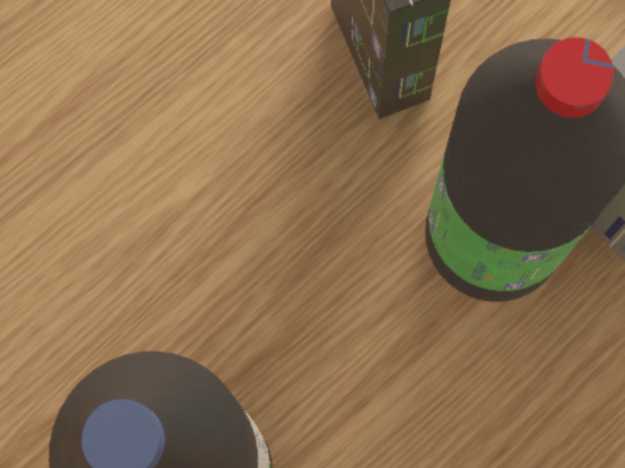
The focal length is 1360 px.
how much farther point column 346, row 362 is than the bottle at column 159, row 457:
31 centimetres.
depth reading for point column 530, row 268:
74 centimetres.
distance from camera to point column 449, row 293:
85 centimetres.
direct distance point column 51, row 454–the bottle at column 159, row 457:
8 centimetres.
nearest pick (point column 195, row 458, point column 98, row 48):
Point column 195, row 458.
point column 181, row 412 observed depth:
57 centimetres.
